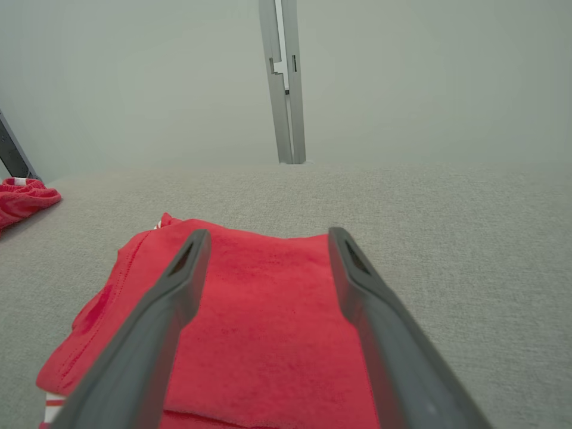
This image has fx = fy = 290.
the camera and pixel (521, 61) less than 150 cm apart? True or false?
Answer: true
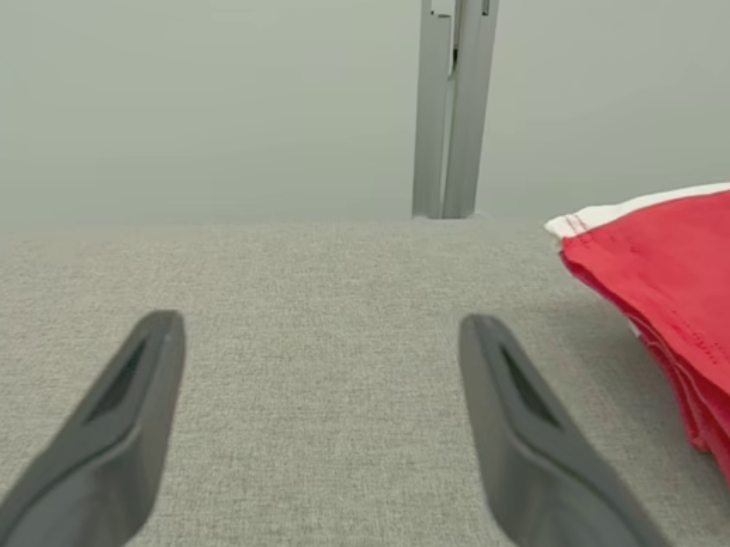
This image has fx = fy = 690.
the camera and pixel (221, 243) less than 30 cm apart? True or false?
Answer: false
